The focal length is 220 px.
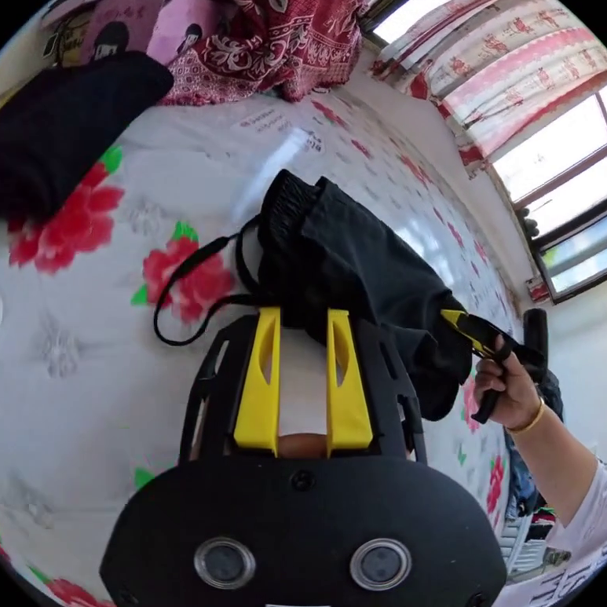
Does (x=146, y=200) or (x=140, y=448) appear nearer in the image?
(x=140, y=448)

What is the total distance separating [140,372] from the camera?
0.408 ft

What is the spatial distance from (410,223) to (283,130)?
37.4cm

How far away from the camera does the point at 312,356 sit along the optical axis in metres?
0.21

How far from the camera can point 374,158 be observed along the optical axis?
1.923 ft

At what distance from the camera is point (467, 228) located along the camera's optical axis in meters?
1.14

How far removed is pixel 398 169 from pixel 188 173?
0.78 meters

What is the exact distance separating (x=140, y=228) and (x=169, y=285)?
0.06 m

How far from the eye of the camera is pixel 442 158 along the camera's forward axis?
1.07 meters

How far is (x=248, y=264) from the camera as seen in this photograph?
0.20 metres

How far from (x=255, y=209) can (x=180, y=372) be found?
0.615 feet

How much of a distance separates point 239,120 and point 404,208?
451mm

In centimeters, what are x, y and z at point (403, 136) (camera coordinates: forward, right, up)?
(106.1, 61.5, 104.7)

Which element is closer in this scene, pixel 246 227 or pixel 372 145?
pixel 246 227

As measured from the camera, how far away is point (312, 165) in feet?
1.15

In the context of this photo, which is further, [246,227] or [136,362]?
[246,227]

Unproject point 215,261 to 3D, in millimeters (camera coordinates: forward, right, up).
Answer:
(187, -79, 38)

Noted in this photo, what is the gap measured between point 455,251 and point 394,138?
765 millimetres

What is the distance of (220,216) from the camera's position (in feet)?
0.68

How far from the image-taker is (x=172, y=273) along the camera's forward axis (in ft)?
0.53

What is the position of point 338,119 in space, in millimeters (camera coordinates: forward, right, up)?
(591, 114, 622)

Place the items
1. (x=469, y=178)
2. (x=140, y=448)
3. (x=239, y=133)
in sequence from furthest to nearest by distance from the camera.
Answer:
(x=469, y=178) > (x=239, y=133) > (x=140, y=448)

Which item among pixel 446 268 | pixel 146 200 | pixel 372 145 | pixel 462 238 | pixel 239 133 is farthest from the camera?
pixel 462 238
